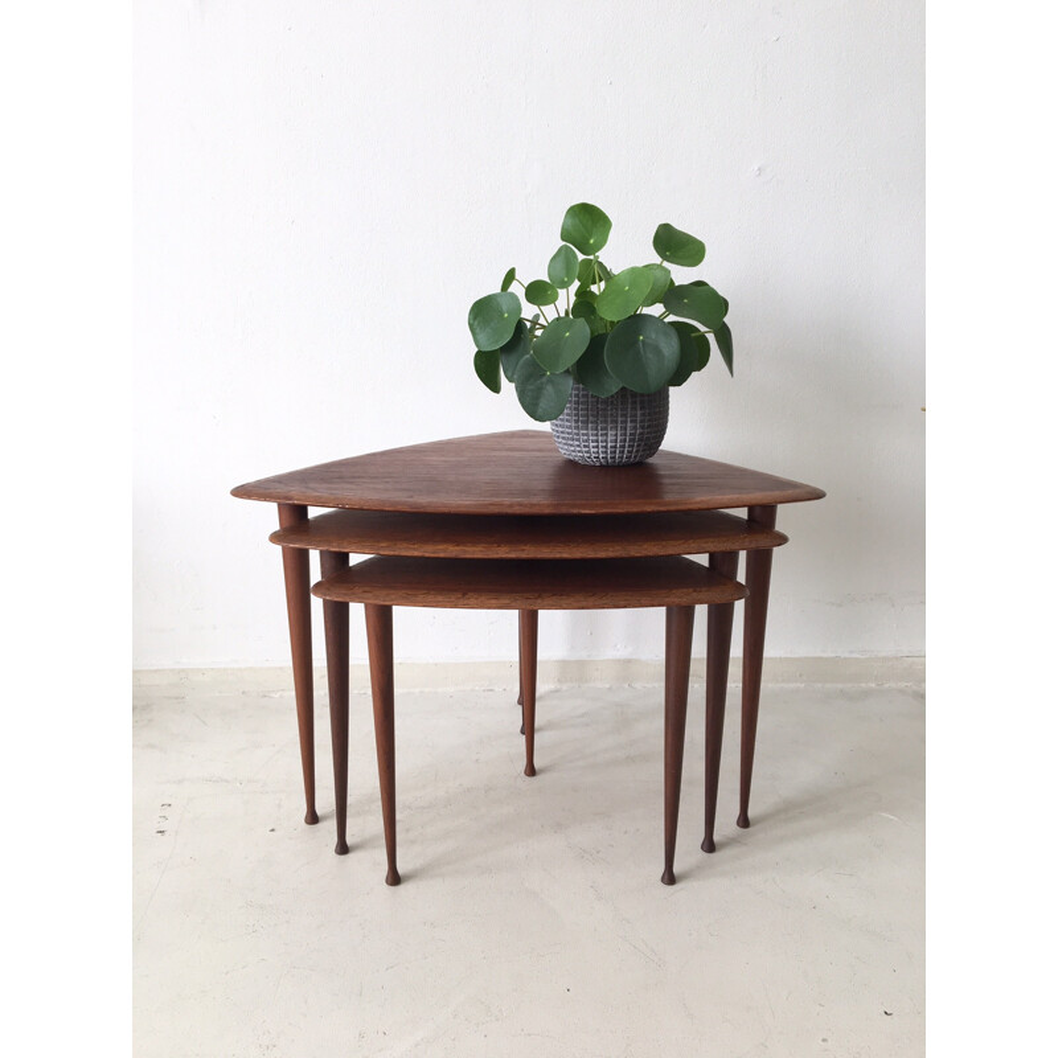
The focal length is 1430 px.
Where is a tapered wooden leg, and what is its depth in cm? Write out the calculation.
Location: (302, 650)
Edges: (291, 504), (312, 821)
Span in the image = √((312 − 291)² + (821 − 504)²) = 318 px
True span ≈ 41.4 cm
Distance = focal length × true span / span in the image = 1430 × 41.4 / 318 = 186.2 cm
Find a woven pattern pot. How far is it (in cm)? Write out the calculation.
Location: (611, 426)
Edges: (553, 434), (668, 418)
Span in the image = √((668 − 553)² + (434 − 418)²) = 116 px
True span ≈ 15.0 cm
Distance = focal length × true span / span in the image = 1430 × 15.0 / 116 = 184.9 cm
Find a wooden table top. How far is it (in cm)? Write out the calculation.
Location: (523, 483)
Edges: (237, 488), (824, 493)
Span in the image = √((824 − 237)² + (493 − 488)²) = 587 px
True span ≈ 72.1 cm
Distance = focal length × true span / span in the image = 1430 × 72.1 / 587 = 175.6 cm
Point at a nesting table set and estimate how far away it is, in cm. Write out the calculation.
Location: (525, 569)
Edges: (283, 569), (767, 581)
Span in the image = √((767 − 283)² + (581 − 569)²) = 484 px
True span ≈ 58.8 cm
Distance = focal length × true span / span in the image = 1430 × 58.8 / 484 = 173.7 cm
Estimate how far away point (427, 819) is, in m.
1.960
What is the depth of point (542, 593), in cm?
167.6
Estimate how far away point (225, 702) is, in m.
2.376
